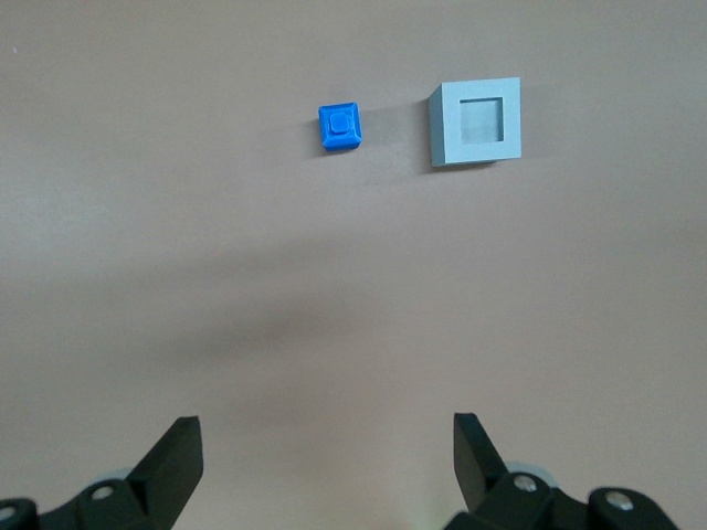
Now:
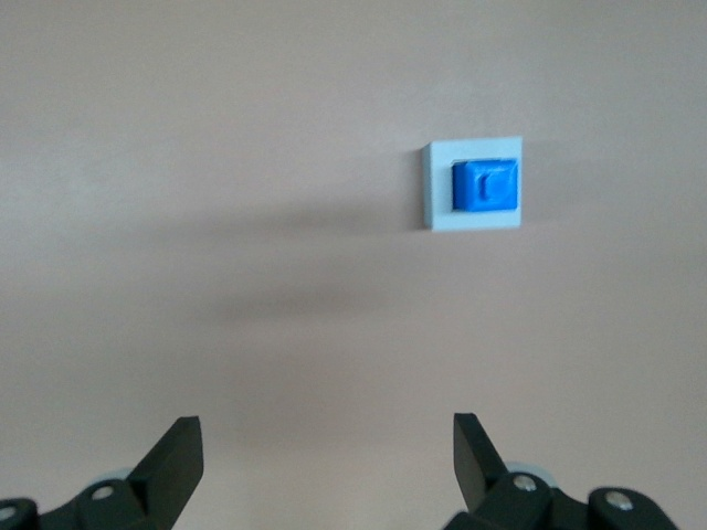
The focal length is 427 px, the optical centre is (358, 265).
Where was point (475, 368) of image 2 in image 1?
[490, 297]
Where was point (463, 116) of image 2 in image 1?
[462, 67]
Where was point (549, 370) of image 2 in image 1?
[556, 293]
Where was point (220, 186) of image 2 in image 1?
[245, 146]
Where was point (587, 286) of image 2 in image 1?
[582, 213]
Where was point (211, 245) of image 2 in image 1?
[240, 203]
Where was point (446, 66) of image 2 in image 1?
[445, 23]
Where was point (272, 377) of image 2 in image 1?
[305, 323]
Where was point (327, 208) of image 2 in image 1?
[346, 159]
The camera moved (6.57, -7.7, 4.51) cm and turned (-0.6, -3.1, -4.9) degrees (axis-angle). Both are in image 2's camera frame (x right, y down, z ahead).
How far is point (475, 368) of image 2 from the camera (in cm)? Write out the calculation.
Same point in image 1: (490, 297)
Lens distortion: small
Without the rotation = (490, 297) rotated by (0.6, 3.1, 4.9) degrees = (513, 305)
Parallax in y = 305 - 368 = -63 px
Pixels from centre = 305 - 265 = 40 px
Depth = (focal length * move down - pixels from centre * move ahead) / parallax = (427 * (-7.7) - 40 * 4.51) / (-63) = (-3287.9 - 180.4) / (-63) = -3468.3 / (-63) = 55.1 cm
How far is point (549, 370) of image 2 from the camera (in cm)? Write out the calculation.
Same point in image 1: (556, 293)
Lens distortion: small
Without the rotation = (556, 293) rotated by (0.6, 3.1, 4.9) degrees = (582, 307)
Parallax in y = 307 - 370 = -63 px
Pixels from centre = 307 - 265 = 42 px
Depth = (focal length * move down - pixels from centre * move ahead) / parallax = (427 * (-7.7) - 42 * 4.51) / (-63) = (-3287.9 - 189.42) / (-63) = -3477.32 / (-63) = 55.2 cm
